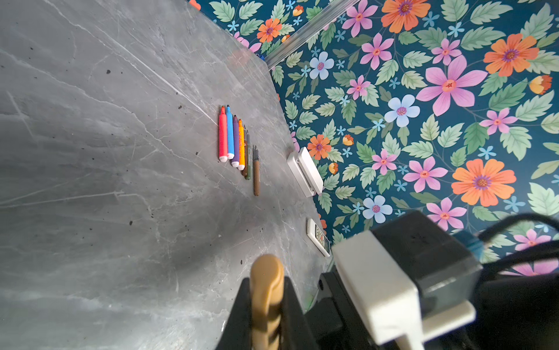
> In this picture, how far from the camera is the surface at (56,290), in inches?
6.3 inches.
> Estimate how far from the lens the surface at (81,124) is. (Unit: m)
0.209 metres.
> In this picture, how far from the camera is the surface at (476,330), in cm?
12.7 centimetres.
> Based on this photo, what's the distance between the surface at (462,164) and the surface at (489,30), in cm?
31.0 centimetres.
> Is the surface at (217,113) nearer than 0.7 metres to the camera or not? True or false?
True.
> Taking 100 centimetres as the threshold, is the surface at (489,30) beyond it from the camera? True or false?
False.
